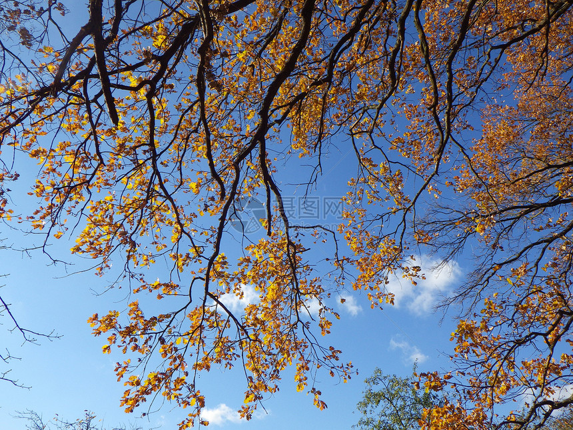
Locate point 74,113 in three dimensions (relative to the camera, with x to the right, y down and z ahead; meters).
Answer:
(-3.16, -1.52, 4.64)

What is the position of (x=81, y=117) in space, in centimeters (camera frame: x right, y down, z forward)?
(-304, -145, 463)

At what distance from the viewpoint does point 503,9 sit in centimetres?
732

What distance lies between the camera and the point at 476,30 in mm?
6531

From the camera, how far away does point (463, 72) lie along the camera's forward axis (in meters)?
6.01

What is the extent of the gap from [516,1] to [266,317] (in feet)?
30.1

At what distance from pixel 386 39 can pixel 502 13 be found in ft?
15.2

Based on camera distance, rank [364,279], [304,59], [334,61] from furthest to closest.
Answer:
[364,279] > [304,59] > [334,61]

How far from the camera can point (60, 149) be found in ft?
14.8

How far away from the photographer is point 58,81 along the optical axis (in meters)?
2.71

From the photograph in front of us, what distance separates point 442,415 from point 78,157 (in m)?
7.09

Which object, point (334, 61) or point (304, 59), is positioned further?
point (304, 59)

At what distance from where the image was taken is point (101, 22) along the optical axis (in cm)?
257

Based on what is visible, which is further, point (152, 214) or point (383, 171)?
point (383, 171)

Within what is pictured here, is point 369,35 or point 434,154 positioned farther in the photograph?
point 434,154

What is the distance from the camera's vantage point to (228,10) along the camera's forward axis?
307 centimetres

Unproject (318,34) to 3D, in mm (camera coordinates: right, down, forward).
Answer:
(583, -3256, 5621)

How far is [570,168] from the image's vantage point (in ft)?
21.3

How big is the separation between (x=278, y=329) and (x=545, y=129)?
7.27 meters

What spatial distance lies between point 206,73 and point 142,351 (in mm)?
3535

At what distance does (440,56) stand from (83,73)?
5325 mm

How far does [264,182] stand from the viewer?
145 inches

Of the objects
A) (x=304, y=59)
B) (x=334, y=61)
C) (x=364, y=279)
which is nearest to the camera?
(x=334, y=61)
